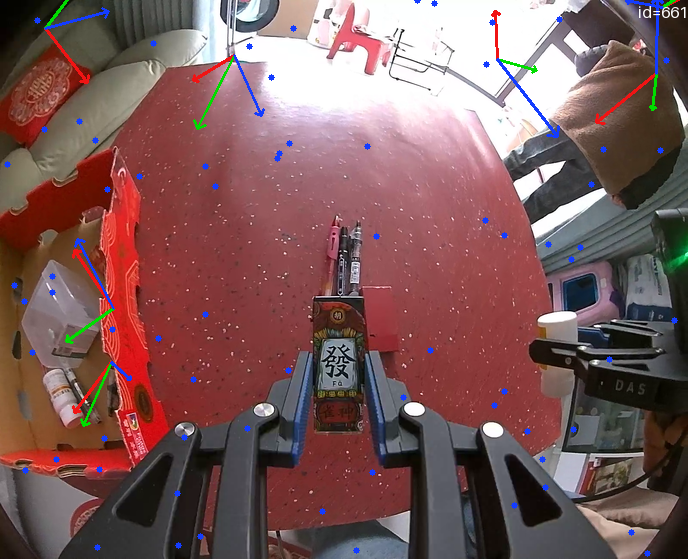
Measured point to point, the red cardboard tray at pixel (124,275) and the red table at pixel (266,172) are 0.203 m apart.
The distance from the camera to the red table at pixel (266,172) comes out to 0.294 m.
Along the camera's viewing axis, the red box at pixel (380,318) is 0.269 m out.
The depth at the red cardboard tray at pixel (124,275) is 0.181 m.
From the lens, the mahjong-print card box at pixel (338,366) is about 0.117 m away.
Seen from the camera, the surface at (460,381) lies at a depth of 0.274 m.
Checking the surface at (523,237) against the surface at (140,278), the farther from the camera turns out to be the surface at (523,237).
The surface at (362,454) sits 0.227 m from the camera.
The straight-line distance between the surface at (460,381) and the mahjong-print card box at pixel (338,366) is 0.224 m.
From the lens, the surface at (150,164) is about 0.261 m away.
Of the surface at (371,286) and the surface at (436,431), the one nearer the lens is the surface at (436,431).
